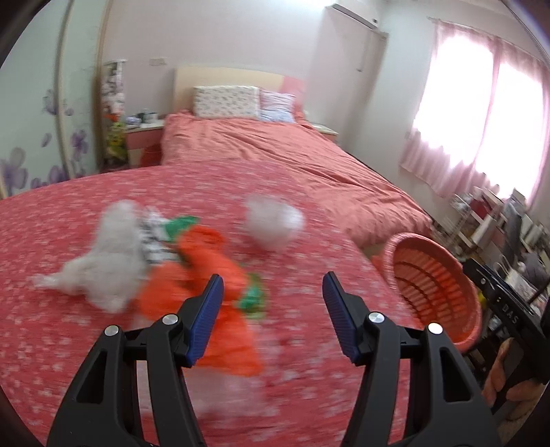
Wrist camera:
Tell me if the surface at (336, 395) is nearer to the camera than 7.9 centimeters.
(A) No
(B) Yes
(A) No
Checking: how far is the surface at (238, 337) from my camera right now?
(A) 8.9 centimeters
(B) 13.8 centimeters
(B) 13.8 centimeters
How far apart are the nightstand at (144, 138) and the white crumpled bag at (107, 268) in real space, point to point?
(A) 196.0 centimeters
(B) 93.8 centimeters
(A) 196.0 centimeters
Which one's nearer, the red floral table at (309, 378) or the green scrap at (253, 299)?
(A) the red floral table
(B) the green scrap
(A) the red floral table
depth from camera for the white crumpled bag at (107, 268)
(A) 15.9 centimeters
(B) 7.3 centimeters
(A) 15.9 centimeters
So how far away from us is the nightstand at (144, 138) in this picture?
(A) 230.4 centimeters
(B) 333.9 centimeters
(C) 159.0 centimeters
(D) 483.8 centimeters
(C) 159.0 centimeters
